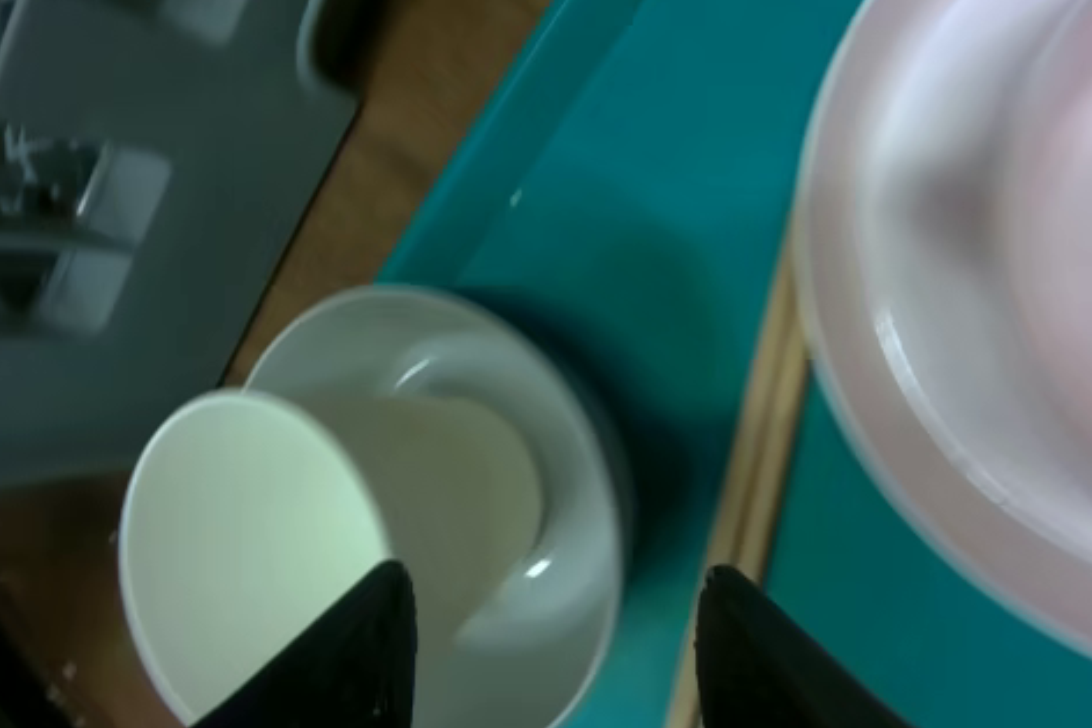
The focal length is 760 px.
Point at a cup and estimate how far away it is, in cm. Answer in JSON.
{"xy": [288, 492], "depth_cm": 15.1}
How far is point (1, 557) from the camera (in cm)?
33.9
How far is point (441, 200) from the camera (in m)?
0.221
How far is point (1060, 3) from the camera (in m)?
0.160
